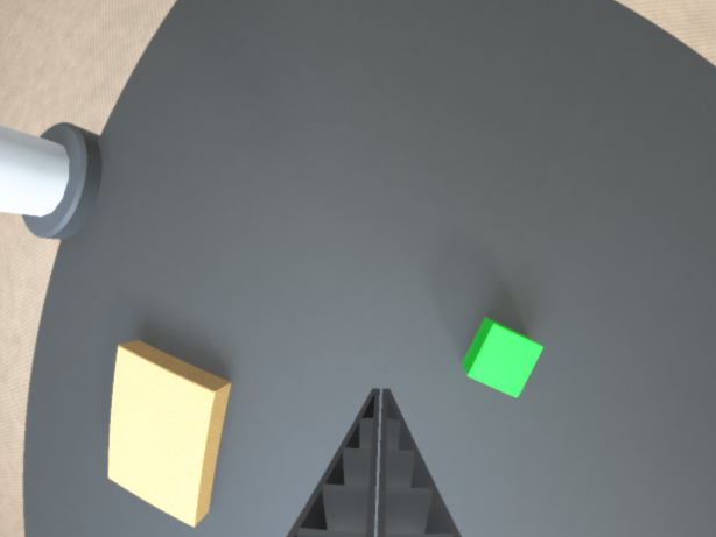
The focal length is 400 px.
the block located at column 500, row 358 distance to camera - 18.3 cm
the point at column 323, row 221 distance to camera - 22.6 cm
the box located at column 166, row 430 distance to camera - 21.7 cm
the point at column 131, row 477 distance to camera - 22.2 cm
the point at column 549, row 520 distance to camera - 20.3 cm
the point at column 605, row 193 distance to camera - 20.1 cm
